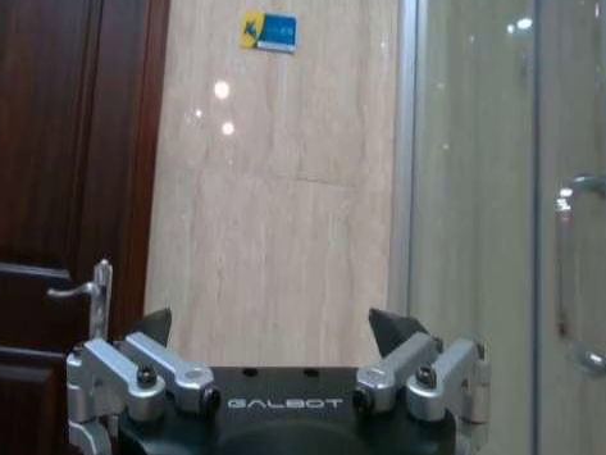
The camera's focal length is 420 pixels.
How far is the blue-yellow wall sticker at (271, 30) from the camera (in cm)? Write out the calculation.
Physical span ≈ 11.9 cm
Edge pixels: (240, 28), (294, 33)
Apparent span = √((294 − 240)² + (33 − 28)²) = 54 px
Depth = focal length × physical span / apparent span = 420 × 11.9 / 54 = 92.6 cm
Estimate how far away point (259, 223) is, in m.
0.859
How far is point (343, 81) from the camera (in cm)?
89.8
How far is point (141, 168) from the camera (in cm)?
84.4
